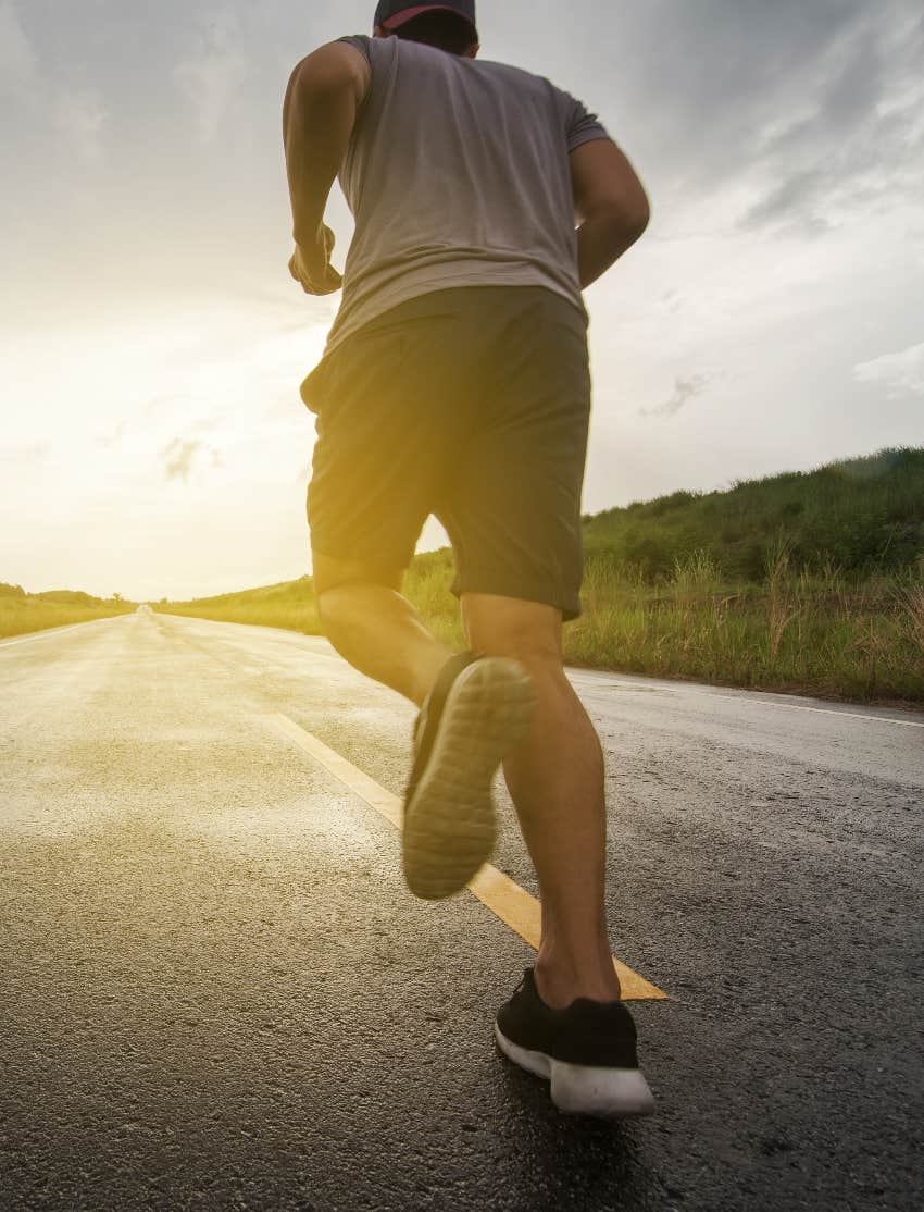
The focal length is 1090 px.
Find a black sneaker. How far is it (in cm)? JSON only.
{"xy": [460, 768], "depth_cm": 124.5}
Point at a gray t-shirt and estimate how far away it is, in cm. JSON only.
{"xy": [457, 181], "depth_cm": 146.7}
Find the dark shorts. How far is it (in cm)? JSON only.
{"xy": [458, 438], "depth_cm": 140.6}
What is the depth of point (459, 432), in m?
1.402
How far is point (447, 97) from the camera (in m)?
1.493
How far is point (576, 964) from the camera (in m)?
1.268
